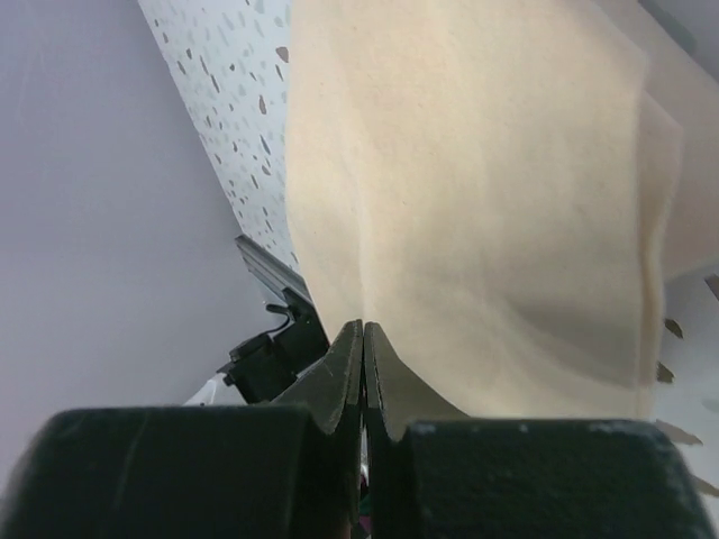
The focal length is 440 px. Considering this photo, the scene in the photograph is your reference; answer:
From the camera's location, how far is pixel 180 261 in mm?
766

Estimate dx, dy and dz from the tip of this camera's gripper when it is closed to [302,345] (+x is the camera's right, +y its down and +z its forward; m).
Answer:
(-0.087, 0.075, 0.447)

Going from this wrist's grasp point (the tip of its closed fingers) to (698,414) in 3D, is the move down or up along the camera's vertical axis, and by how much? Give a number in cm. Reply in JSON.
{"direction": "down", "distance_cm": 4.3}

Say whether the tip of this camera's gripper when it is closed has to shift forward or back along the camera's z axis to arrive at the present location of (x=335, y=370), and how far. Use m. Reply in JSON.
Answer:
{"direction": "back", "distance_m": 0.052}

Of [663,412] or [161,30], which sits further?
[161,30]

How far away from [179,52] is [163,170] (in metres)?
0.216

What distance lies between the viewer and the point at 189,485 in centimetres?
3.0

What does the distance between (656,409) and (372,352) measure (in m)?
0.175

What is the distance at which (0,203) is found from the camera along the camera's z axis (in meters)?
0.593

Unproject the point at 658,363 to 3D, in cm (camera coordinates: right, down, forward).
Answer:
(12.9, 3.9, 19.4)

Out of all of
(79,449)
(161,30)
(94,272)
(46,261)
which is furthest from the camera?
(94,272)

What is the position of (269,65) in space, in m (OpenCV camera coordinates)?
(-0.081, -0.171, 0.356)

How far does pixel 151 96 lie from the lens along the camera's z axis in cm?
64.6

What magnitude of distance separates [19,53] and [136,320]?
0.414 meters

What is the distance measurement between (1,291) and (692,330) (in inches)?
31.42

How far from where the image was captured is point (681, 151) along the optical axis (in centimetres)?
13.4

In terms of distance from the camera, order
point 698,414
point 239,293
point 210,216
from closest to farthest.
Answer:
1. point 698,414
2. point 210,216
3. point 239,293

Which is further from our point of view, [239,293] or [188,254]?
[239,293]

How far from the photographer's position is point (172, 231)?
739mm

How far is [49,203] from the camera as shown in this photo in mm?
624

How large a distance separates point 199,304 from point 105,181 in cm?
26.7

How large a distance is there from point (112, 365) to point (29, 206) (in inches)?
11.54

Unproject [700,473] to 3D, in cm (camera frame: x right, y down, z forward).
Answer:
(15.9, 9.4, 20.9)

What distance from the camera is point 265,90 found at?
0.385 metres

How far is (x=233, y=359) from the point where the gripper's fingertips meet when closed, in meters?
0.457

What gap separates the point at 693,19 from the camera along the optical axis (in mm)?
123

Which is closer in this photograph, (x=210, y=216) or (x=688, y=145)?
(x=688, y=145)
